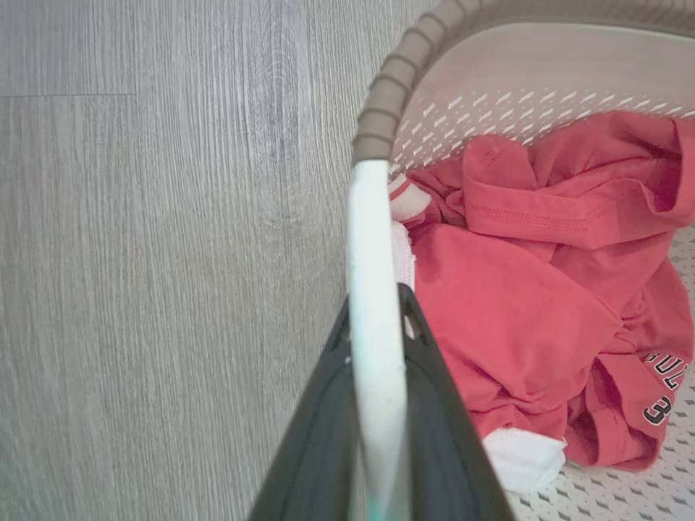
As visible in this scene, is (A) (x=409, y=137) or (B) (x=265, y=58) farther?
(B) (x=265, y=58)

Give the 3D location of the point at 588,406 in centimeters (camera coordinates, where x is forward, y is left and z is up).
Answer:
(19.8, -14.6, -8.9)

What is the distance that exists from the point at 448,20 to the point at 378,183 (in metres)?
0.053

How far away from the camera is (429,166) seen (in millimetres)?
185

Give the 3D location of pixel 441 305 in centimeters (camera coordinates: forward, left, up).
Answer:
(17.6, -4.8, -2.3)

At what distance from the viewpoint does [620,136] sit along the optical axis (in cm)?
16.3

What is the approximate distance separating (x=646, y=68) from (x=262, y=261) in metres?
0.258

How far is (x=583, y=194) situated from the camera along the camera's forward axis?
0.566 ft

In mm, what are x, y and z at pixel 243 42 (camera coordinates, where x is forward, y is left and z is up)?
(285, 83, 176)

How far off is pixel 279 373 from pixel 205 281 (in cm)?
8.9

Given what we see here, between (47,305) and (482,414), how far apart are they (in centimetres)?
29.3

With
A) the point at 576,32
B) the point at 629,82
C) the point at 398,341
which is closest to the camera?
the point at 398,341

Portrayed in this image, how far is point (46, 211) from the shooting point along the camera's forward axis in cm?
26.3

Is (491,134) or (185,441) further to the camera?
(185,441)

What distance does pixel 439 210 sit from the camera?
7.49 inches

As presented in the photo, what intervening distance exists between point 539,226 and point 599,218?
0.111 ft

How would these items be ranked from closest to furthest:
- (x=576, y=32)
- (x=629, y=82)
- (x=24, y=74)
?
(x=576, y=32) → (x=629, y=82) → (x=24, y=74)

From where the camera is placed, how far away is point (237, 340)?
0.278m

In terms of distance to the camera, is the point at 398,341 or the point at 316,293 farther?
the point at 316,293

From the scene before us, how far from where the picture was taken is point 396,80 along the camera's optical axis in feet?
0.293

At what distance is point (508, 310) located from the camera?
0.577ft

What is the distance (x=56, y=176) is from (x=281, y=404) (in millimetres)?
230

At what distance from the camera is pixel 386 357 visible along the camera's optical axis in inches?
2.83
